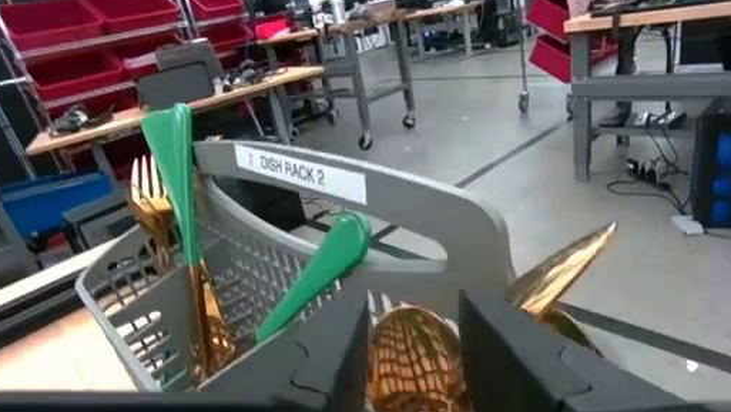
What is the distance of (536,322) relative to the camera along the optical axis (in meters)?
0.079

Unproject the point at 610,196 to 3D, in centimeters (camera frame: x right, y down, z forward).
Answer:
(121.1, -4.9, 226.1)

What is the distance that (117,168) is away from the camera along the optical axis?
3247 millimetres

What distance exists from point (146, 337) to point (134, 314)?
0.016m

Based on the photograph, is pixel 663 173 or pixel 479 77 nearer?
pixel 663 173

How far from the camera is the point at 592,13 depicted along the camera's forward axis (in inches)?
84.85

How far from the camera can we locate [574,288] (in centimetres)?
169.5

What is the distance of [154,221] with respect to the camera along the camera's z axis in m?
0.322

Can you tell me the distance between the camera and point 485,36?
6.668m

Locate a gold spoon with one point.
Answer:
(409, 365)

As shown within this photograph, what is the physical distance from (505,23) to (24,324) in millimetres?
6930

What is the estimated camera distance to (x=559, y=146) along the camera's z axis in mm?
2995

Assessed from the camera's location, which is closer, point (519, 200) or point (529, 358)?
point (529, 358)

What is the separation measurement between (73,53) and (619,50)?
3469 millimetres

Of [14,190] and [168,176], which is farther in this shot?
[14,190]

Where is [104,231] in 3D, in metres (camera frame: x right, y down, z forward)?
(-1.139, 0.112, 2.016)

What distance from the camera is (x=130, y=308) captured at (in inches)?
11.32

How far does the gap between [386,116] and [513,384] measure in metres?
4.613
